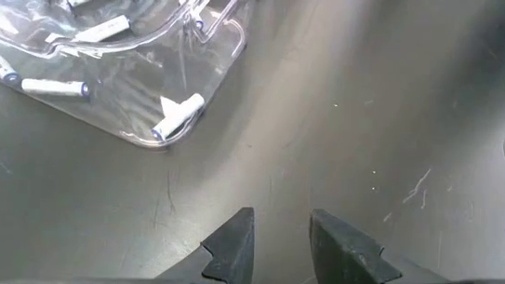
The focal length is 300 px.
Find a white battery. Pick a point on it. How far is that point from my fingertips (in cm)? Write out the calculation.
Where the fingertips would meet: at (281, 223), depth ≈ 11.0 cm
White battery: at (41, 87), depth ≈ 21.9 cm
Forward = object depth − fingertip depth = 21.9 − 11.0 = 10.9 cm
Right of the fingertips ≈ -16.7 cm
Down from the fingertips ≈ -8.1 cm
Total distance = √(forward² + right² + down²) = √(10.9² + (-16.7)² + (-8.1)²) = 21.5 cm
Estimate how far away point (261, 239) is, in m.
0.20
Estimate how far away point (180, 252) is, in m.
0.19
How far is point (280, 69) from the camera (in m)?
0.26
